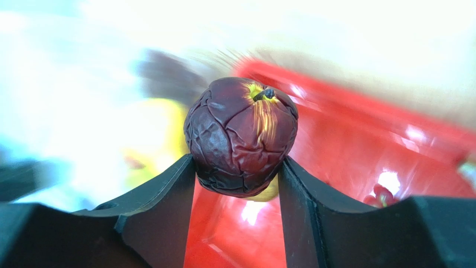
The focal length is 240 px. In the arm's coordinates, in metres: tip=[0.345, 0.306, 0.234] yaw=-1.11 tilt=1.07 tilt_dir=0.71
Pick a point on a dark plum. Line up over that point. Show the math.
Dark plum: pixel (240, 136)
Going straight down, the gripper lands at: (234, 160)
Gap right in the image ~ 0.017 m
Gap up in the image ~ 0.010 m
Image right, in the arm's axes = (cos(yaw), sin(yaw)) = (cos(-1.11), sin(-1.11)) = (0.445, -0.896)
Image up, in the arm's axes = (-sin(yaw), cos(yaw)) = (0.896, 0.445)
Move = gap right * image right + gap up * image up = 0.017 * (0.445, -0.896) + 0.010 * (0.896, 0.445) = (0.017, -0.011) m
New position = tip + move = (0.345, 0.306) + (0.017, -0.011) = (0.362, 0.295) m
Length of the move = sqrt(0.017**2 + (-0.011)**2) = 0.02025 m
Lined up already (within 0.02 m)? 0.02025 >= 0.02, so no
